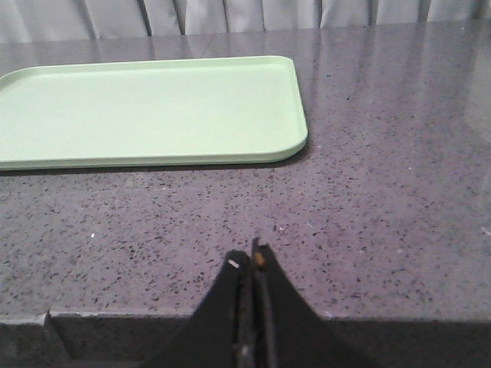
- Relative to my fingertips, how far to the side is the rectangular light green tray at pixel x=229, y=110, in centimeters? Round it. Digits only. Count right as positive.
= -2
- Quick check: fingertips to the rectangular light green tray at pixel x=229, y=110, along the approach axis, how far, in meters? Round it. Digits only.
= 0.28
